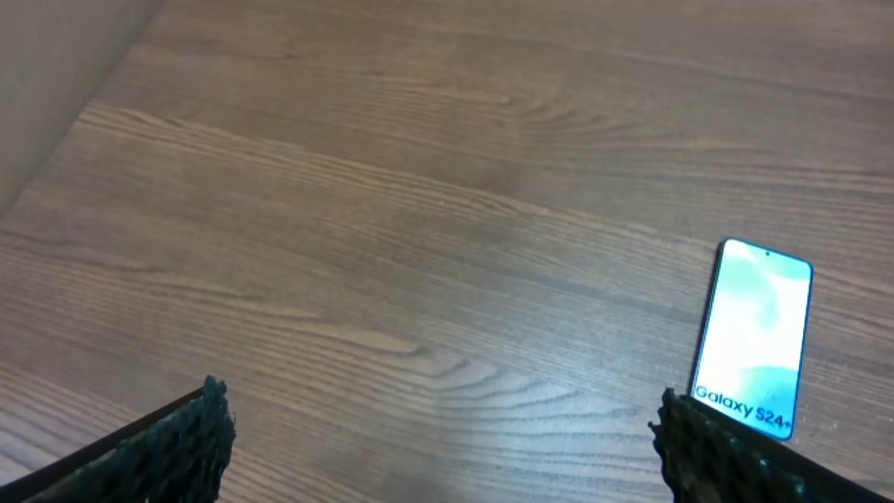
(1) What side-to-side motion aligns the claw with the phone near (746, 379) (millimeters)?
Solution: Right: 236mm
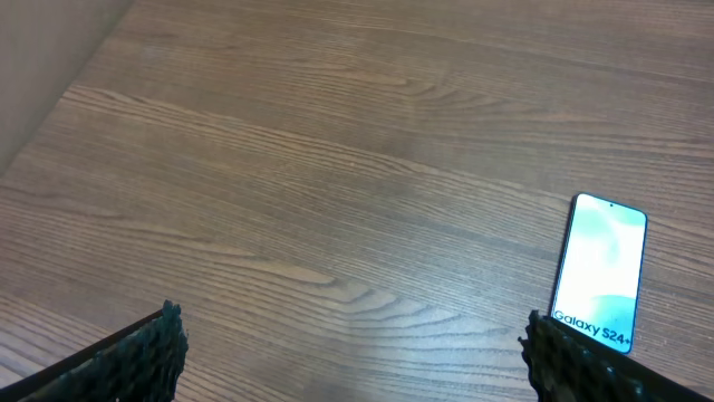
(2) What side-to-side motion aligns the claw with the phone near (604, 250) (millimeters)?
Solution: Right: 259mm
